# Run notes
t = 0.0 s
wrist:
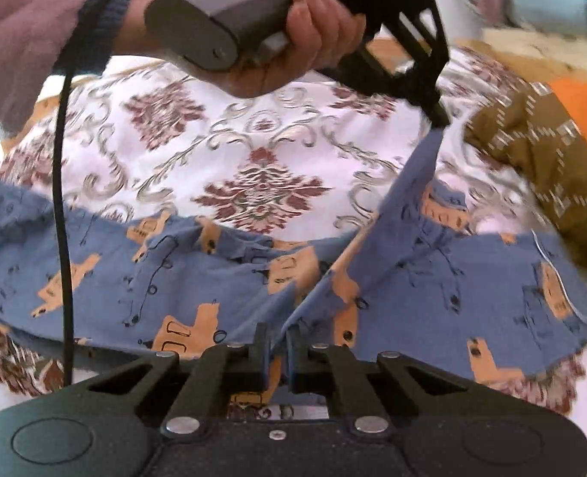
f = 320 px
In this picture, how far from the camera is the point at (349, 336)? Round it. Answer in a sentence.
Looking through the camera, the point at (349, 336) is about 20cm away.
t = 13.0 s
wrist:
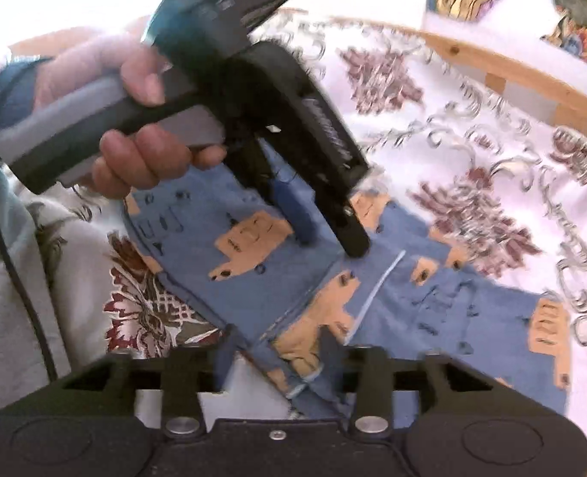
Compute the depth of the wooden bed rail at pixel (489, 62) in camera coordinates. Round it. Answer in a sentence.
The wooden bed rail at pixel (489, 62) is at a depth of 53cm.
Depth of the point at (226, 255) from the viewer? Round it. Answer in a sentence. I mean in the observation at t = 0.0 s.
The photo places the point at (226, 255) at a depth of 29cm.
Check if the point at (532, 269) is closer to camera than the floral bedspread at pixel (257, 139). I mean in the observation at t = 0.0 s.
yes
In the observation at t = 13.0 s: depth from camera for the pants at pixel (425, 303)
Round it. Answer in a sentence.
By my estimate, the pants at pixel (425, 303) are 20cm from the camera.
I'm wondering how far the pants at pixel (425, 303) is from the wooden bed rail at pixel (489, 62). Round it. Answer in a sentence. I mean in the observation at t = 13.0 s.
The wooden bed rail at pixel (489, 62) and the pants at pixel (425, 303) are 65cm apart.
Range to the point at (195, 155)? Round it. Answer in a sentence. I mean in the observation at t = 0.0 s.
The point at (195, 155) appears at a camera distance of 46cm.
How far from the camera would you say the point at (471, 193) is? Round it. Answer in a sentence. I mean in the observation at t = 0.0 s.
In camera coordinates, the point at (471, 193) has a depth of 33cm.
